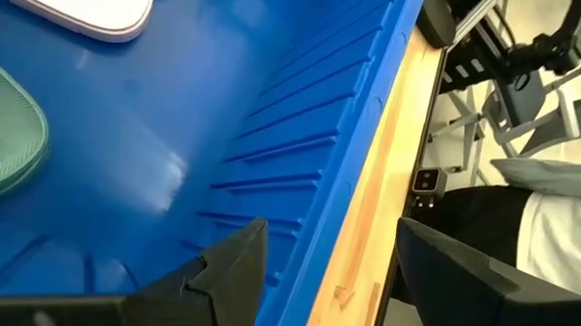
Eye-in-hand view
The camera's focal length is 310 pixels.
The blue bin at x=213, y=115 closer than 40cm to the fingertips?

Yes.

